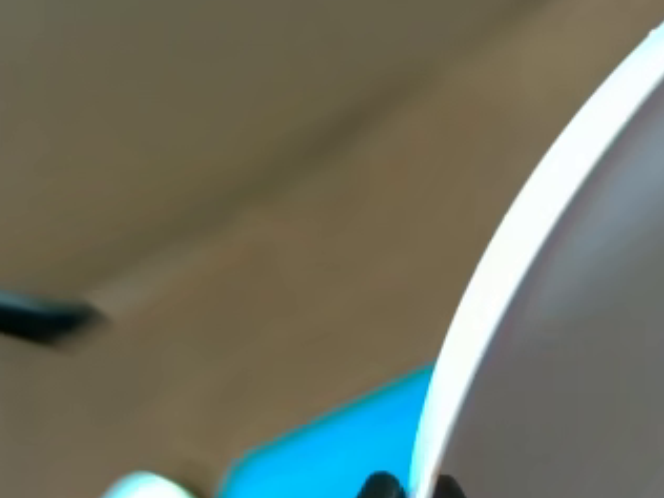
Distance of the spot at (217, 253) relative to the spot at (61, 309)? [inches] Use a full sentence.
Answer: The spot at (61, 309) and the spot at (217, 253) sit about 14.7 inches from each other.
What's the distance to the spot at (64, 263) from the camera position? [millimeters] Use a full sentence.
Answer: The distance from the camera to the spot at (64, 263) is 838 millimeters.
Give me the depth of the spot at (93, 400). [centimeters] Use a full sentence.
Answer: The distance from the camera to the spot at (93, 400) is 80.5 centimeters.
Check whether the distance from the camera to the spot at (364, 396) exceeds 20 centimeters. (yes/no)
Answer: yes
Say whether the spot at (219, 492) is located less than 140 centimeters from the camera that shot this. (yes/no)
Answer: yes
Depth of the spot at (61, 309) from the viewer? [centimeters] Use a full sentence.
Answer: The spot at (61, 309) has a depth from the camera of 97.1 centimeters.
